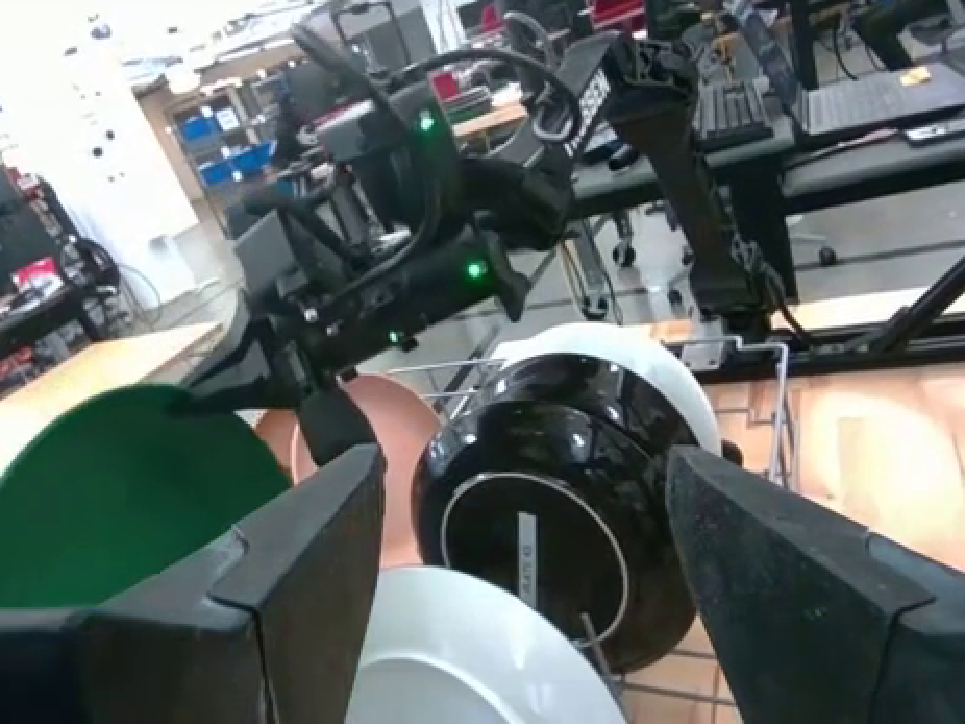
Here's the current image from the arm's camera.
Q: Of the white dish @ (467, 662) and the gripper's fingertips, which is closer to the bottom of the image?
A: the white dish @ (467, 662)
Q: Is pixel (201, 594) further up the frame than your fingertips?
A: no
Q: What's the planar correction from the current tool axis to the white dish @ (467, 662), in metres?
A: 0.010 left; 0.197 down
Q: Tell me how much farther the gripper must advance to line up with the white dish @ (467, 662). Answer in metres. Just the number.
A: 0.161
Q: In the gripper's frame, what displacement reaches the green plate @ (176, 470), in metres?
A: 0.185 left; 0.146 down; 0.257 forward
